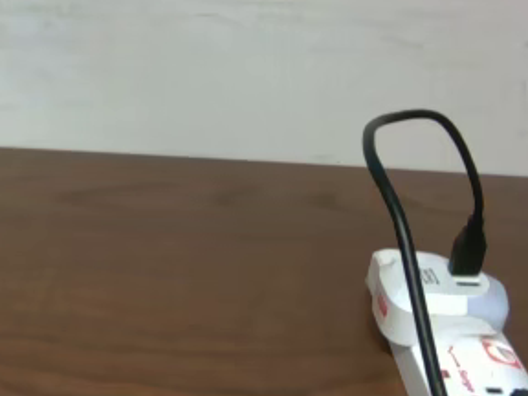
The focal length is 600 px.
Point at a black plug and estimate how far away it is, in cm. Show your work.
Pixel: (468, 253)
Edge pixels: (462, 276), (477, 217)
Span in the image = √((477 − 462)² + (276 − 217)²) = 61 px
True span ≈ 3.4 cm
Distance = focal length × true span / span in the image = 600 × 3.4 / 61 = 33.4 cm
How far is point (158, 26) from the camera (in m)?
0.56
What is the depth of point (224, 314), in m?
0.39
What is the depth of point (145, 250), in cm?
45.5
